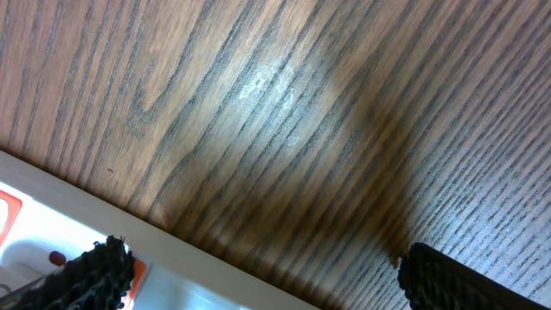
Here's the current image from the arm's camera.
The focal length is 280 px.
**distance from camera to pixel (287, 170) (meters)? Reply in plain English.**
The depth of pixel (287, 170) is 0.102 meters.

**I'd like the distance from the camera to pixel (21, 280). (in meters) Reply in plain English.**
The range from the camera to pixel (21, 280) is 0.091 meters.

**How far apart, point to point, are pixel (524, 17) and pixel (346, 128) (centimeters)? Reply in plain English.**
From pixel (524, 17) to pixel (346, 128) it is 5.8 centimeters.

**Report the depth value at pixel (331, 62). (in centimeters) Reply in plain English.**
Pixel (331, 62) has a depth from the camera of 9.1 centimeters.

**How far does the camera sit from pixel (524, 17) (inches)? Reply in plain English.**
In this image, the depth of pixel (524, 17) is roughly 3.1 inches.

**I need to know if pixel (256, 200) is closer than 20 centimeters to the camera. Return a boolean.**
true

